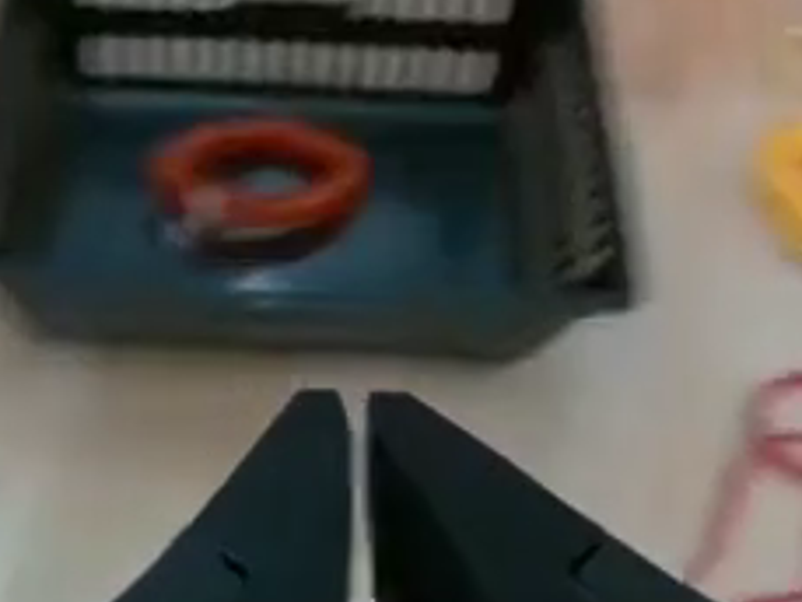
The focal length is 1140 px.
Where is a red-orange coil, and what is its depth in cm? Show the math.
Location: (253, 173)
Edges: (152, 189), (365, 189)
Span in pixels = 365 − 152 = 213 px
Actual span ≈ 5.8 cm
Distance = focal length × actual span ÷ span in pixels = 1140 × 5.8 ÷ 213 = 31.0 cm
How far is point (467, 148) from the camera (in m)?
0.328
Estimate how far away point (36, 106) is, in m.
0.301
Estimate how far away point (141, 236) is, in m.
0.311
